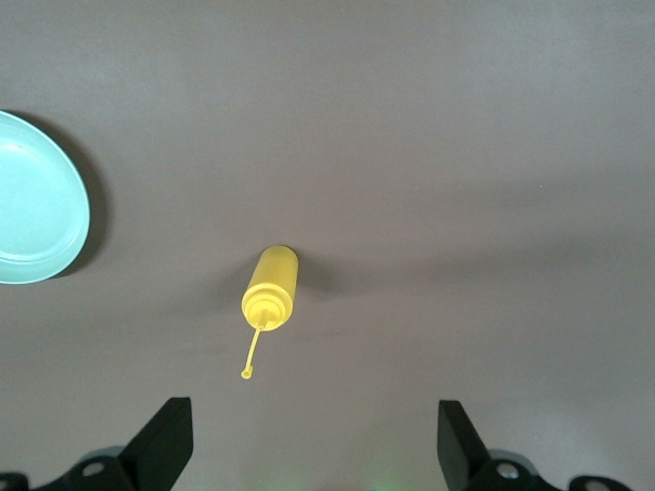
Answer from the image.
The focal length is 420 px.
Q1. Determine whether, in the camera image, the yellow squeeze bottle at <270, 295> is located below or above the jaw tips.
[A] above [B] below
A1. A

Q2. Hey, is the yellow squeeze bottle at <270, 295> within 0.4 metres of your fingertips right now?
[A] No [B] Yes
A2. B

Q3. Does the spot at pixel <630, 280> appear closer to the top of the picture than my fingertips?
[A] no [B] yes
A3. B

